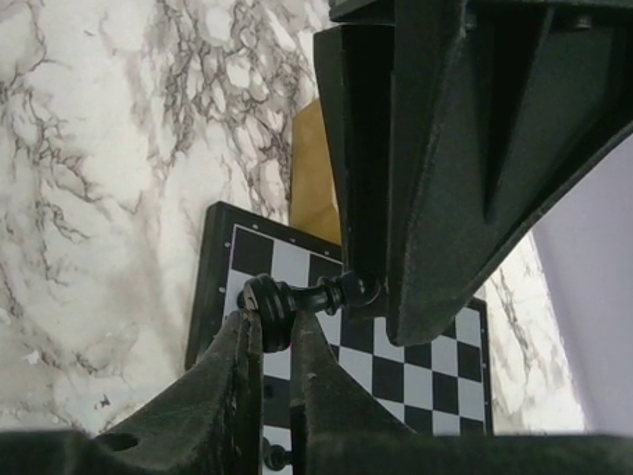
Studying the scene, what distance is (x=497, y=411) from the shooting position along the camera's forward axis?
546 millimetres

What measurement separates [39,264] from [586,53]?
0.298 metres

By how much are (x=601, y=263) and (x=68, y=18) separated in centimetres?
54.7

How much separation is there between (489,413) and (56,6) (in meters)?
0.454

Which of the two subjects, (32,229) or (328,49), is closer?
(328,49)

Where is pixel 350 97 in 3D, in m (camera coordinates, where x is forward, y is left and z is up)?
(0.155, -0.009, 0.036)

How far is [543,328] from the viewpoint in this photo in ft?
2.076

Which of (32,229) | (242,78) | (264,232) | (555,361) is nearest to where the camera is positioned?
(32,229)

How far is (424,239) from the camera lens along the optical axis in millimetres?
135

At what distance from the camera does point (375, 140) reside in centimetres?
15.8

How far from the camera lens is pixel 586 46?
0.139 meters

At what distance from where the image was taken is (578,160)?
14.3cm

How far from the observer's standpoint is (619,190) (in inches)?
24.27

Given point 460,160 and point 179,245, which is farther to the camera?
point 179,245

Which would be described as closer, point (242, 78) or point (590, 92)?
point (590, 92)

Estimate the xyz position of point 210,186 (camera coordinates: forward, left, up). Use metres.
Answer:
(0.425, 0.075, 0.036)

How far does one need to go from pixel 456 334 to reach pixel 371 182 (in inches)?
15.14

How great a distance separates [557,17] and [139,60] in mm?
347

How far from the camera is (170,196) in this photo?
40.2 cm

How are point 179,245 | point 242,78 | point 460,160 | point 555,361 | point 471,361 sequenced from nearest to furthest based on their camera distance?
point 460,160 < point 179,245 < point 242,78 < point 471,361 < point 555,361

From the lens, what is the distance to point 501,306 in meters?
0.599

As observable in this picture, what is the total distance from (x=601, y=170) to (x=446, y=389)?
305 millimetres

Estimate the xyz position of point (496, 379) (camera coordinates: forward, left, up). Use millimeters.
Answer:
(558, -166, -132)
